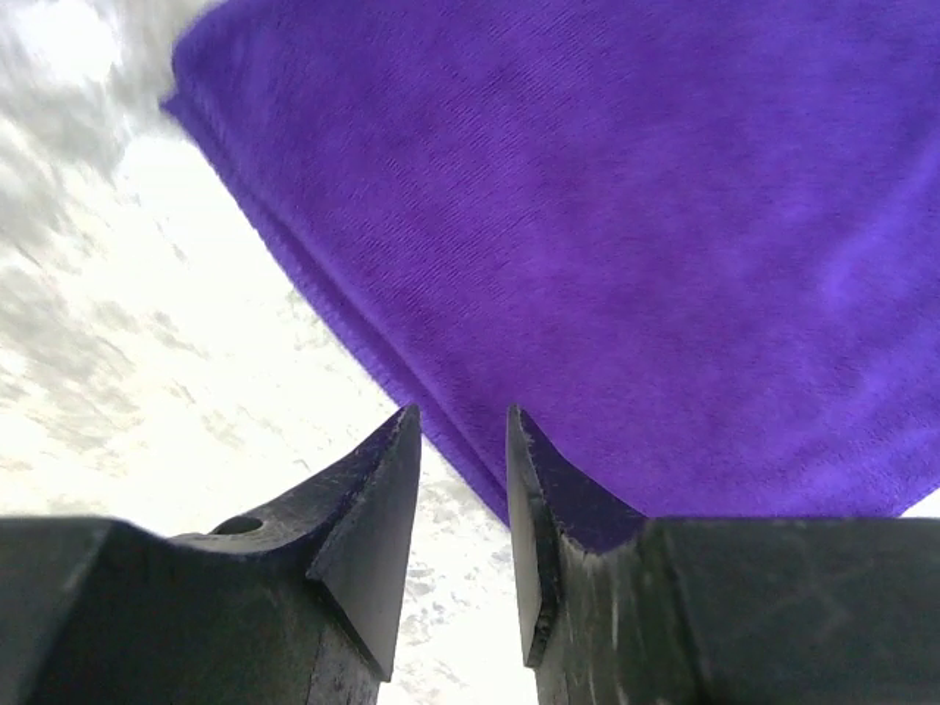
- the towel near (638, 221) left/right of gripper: right
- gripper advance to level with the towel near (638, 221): 7.7 centimetres
